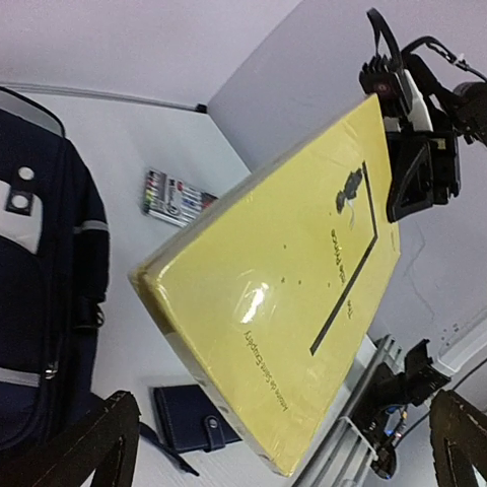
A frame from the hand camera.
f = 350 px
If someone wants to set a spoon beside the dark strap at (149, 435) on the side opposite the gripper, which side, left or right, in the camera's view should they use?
left
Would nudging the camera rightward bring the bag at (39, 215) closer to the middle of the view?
no
